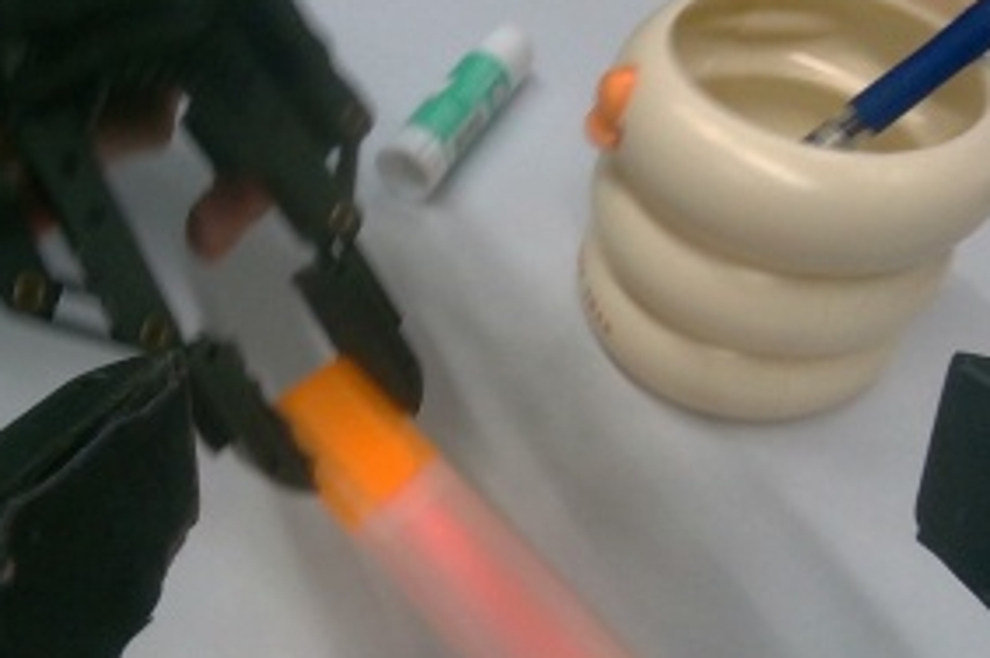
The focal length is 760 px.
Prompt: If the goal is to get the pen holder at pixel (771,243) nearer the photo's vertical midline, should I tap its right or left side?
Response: Right

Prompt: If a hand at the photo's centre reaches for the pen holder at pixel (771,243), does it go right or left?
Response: Right

